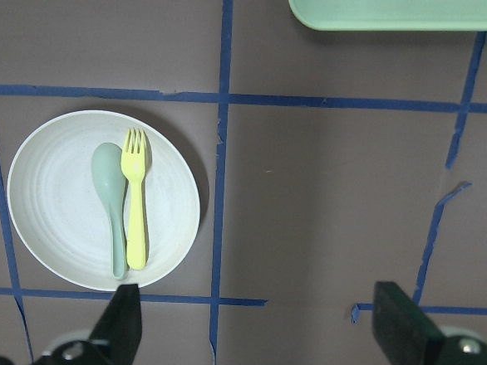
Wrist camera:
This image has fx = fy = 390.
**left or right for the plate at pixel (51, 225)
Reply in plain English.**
Left, that's it.

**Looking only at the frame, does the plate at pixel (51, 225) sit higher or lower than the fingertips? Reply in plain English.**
The plate at pixel (51, 225) is higher in the frame.

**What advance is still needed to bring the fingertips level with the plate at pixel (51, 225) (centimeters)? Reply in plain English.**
The plate at pixel (51, 225): 25.7 centimeters.

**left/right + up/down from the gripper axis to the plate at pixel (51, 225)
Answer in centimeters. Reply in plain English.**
It's 20.9 centimeters to the left and 4.6 centimeters down.

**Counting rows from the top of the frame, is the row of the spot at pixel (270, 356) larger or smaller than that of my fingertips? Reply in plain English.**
The row number is larger for the spot at pixel (270, 356).

